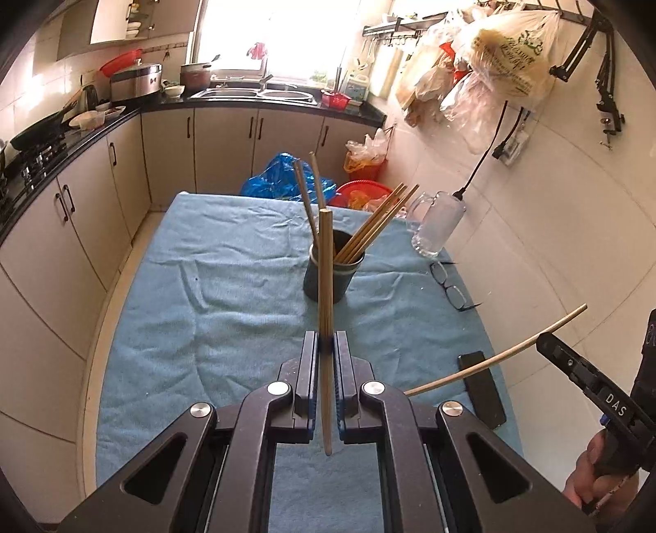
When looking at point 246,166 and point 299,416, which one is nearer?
point 299,416

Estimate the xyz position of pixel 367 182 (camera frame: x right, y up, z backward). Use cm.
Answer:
(17.4, 38.2, -99.8)

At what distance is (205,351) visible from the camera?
0.314 metres

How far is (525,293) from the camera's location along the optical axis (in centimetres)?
48.7

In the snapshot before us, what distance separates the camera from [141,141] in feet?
3.436

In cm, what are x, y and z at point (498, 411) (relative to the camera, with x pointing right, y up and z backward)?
(32.2, -25.7, -33.6)

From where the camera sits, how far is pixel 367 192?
3.345ft

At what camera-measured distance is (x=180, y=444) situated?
0.175 feet

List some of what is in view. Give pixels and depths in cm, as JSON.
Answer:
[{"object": "dark holder cup", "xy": [346, 279], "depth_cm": 38.8}, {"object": "blue cloth", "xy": [230, 287], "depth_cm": 39.8}]

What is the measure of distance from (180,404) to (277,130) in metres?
1.375

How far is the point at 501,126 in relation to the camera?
50.2 centimetres

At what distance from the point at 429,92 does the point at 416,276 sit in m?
0.717

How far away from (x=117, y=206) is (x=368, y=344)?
139.3cm

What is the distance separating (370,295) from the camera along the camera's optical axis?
1.520 feet

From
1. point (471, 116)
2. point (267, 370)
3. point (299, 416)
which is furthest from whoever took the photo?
point (471, 116)

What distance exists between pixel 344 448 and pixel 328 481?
5.3 centimetres

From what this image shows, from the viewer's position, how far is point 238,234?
0.485m

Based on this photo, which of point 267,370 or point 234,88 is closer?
point 267,370
